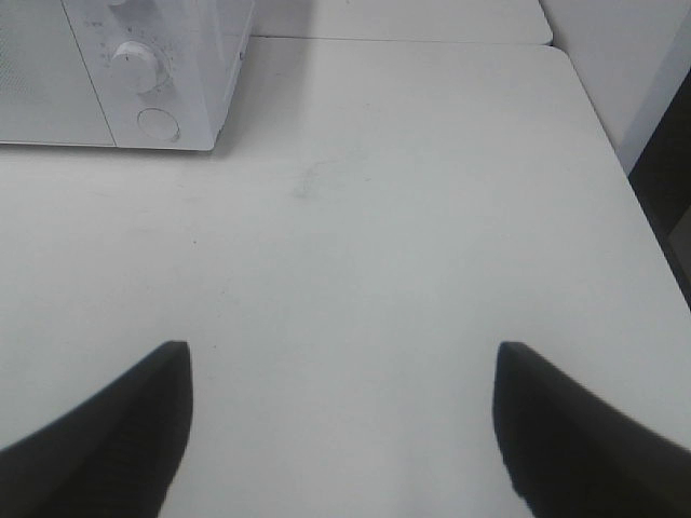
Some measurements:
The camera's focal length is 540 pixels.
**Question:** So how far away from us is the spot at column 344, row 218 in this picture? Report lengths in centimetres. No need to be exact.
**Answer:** 49 cm

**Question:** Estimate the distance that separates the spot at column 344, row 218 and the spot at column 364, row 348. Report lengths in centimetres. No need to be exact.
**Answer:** 13 cm

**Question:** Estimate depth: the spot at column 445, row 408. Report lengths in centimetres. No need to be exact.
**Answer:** 37 cm

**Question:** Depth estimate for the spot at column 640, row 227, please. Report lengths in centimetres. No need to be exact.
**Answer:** 49 cm

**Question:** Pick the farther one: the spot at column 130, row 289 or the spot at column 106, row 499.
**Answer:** The spot at column 130, row 289

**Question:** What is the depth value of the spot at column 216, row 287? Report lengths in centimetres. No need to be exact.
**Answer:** 43 cm

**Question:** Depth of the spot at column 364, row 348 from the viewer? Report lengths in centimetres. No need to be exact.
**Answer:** 40 cm

